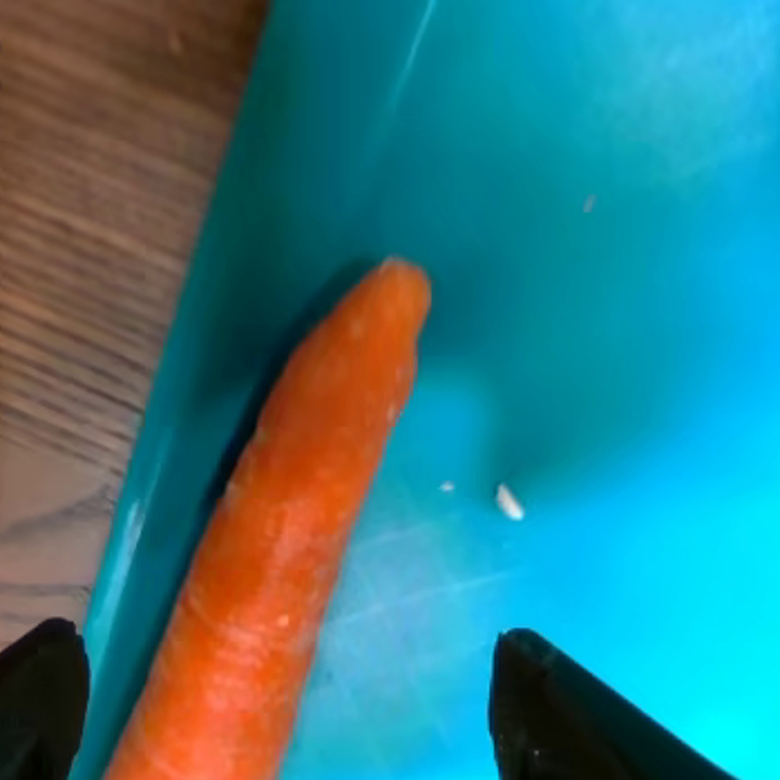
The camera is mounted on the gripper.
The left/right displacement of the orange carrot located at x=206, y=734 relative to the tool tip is 0.5in left.
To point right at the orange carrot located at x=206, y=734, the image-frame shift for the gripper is down.
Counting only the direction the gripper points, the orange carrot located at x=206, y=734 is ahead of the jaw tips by 0.2in.
